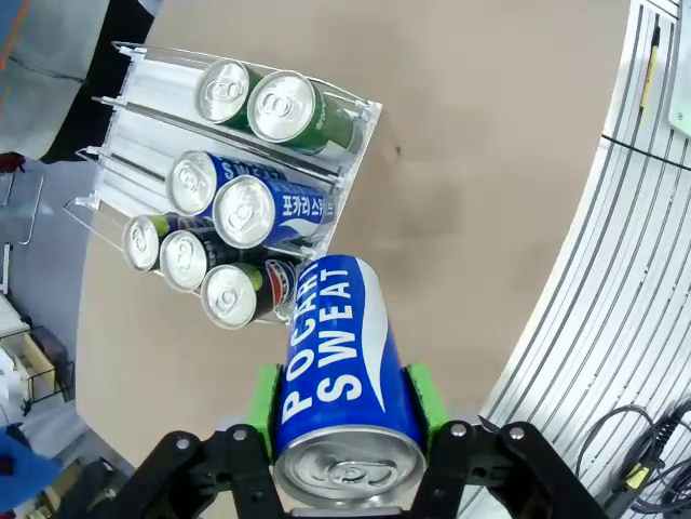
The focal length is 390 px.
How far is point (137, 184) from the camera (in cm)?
46.3
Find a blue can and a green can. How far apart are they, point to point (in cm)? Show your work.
Blue can: pixel (257, 210), depth ≈ 26.7 cm
Green can: pixel (292, 114), depth ≈ 25.2 cm
Difference in the image plane ≈ 7.0 cm
Depth difference = 26.7 - 25.2 = 1.5 cm
Total distance = √(difference in the image plane² + depth difference²) = √(7.0² + 1.5²) = 7.2 cm
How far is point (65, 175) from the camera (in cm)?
172.5
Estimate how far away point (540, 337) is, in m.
0.478
